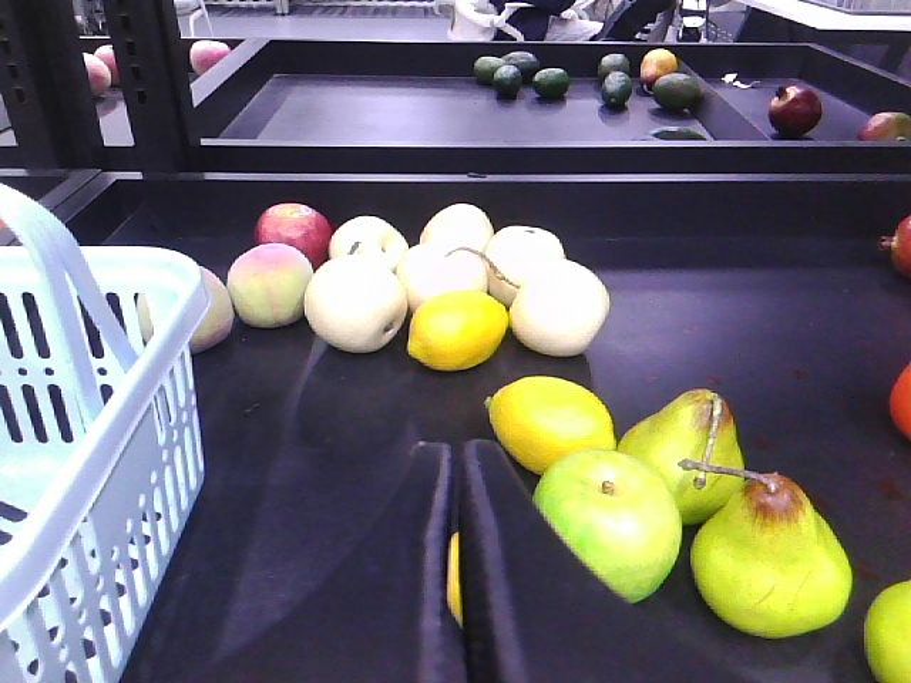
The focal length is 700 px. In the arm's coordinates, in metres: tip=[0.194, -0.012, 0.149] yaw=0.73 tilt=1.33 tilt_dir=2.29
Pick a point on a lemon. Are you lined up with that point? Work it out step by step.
Lemon: pixel (545, 419)
Going straight down, the gripper lands: below the picture
Error right in the picture: about 0.075 m
Error up in the picture: about 0.253 m
Picture right, in the arm's axes = (cos(yaw), sin(yaw)) = (cos(0.73), sin(0.73)) = (0.745, 0.667)
Picture up, in the arm's axes = (-sin(yaw), cos(yaw)) = (-0.667, 0.745)
Move = error right * picture right + error up * picture up = 0.075 * (0.745, 0.667) + 0.253 * (-0.667, 0.745) = (-0.113, 0.239) m
New position = tip + move = (0.194, -0.012) + (-0.113, 0.239) = (0.081, 0.227) m
Length of the move = sqrt((-0.113)^2 + 0.239^2) = 0.264 m
Lined up (within 0.02 m)? 0.264 >= 0.02, so no
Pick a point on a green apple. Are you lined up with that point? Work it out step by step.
Green apple: pixel (602, 498)
Going straight down, the gripper lands: below the picture
Error right in the picture: about 0.093 m
Error up in the picture: about 0.171 m
Picture right, in the arm's axes = (cos(yaw), sin(yaw)) = (cos(0.73), sin(0.73)) = (0.745, 0.667)
Picture up, in the arm's axes = (-sin(yaw), cos(yaw)) = (-0.667, 0.745)
Move = error right * picture right + error up * picture up = 0.093 * (0.745, 0.667) + 0.171 * (-0.667, 0.745) = (-0.045, 0.189) m
New position = tip + move = (0.194, -0.012) + (-0.045, 0.189) = (0.149, 0.177) m
Length of the move = sqrt((-0.045)^2 + 0.189^2) = 0.194 m
Lined up (within 0.02 m)? 0.194 >= 0.02, so no
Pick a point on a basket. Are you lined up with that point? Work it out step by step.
Basket: pixel (100, 423)
Going straight down, the gripper lands: below the picture
Error right in the picture: about -0.133 m
Error up in the picture: about 0.129 m
Picture right, in the arm's axes = (cos(yaw), sin(yaw)) = (cos(0.73), sin(0.73)) = (0.745, 0.667)
Picture up, in the arm's axes = (-sin(yaw), cos(yaw)) = (-0.667, 0.745)
Move = error right * picture right + error up * picture up = -0.133 * (0.745, 0.667) + 0.129 * (-0.667, 0.745) = (-0.185, 0.007) m
New position = tip + move = (0.194, -0.012) + (-0.185, 0.007) = (0.009, -0.005) m
Length of the move = sqrt((-0.185)^2 + 0.007^2) = 0.185 m
Lined up (within 0.02 m)? 0.185 >= 0.02, so no
